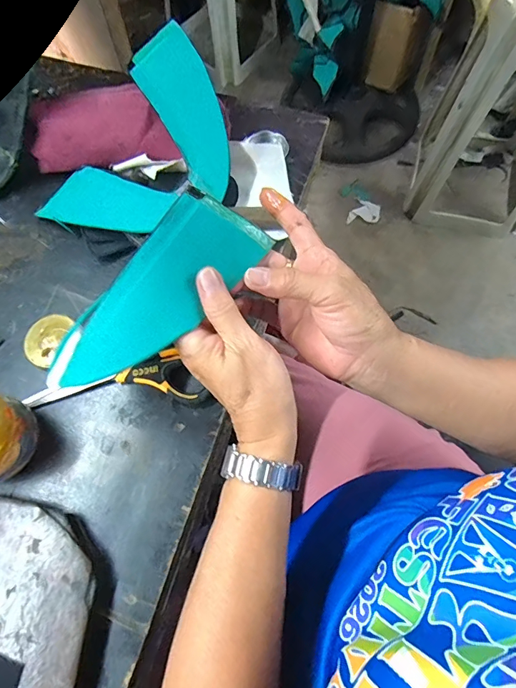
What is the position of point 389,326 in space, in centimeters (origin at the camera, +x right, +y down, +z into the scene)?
(9.2, -1.2, 29.2)

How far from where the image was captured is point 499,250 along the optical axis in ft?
4.044

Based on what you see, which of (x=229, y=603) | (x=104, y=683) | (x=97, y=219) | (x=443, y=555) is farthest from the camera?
(x=97, y=219)

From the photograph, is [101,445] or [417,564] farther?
[101,445]

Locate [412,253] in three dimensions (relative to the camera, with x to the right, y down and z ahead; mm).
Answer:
(472, -277, 1271)

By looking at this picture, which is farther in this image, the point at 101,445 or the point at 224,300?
the point at 101,445

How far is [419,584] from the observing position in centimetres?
22.4

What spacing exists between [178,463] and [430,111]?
155.1cm

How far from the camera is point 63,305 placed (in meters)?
0.423

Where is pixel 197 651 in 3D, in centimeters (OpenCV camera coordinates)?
(-3.5, 17.7, 24.0)

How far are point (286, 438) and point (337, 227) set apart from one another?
47.51 inches

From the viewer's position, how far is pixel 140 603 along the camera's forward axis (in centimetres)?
32.9

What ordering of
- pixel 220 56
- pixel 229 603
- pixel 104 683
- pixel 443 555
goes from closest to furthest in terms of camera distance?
pixel 443 555 < pixel 229 603 < pixel 104 683 < pixel 220 56

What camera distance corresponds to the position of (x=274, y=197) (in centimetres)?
34.0

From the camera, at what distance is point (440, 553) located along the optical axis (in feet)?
0.730

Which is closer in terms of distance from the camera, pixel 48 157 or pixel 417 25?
pixel 48 157

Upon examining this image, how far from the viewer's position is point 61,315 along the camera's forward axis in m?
0.413

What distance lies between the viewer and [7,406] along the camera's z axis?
335mm

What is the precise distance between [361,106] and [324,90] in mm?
191

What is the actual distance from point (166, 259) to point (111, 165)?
26.1 centimetres

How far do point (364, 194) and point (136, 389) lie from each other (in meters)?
1.213

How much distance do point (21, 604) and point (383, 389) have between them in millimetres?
316

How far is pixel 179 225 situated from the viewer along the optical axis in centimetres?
28.0
